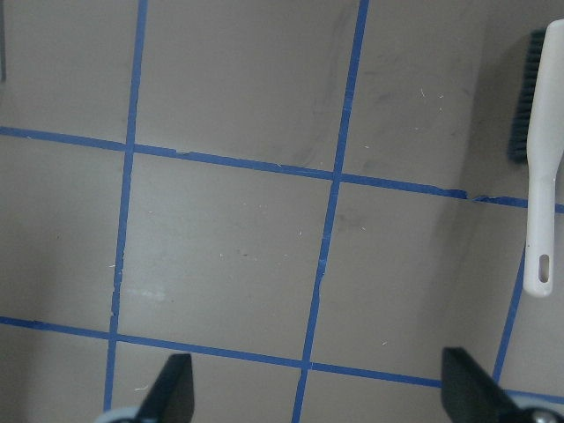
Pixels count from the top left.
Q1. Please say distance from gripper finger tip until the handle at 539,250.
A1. Approx. 341 millimeters

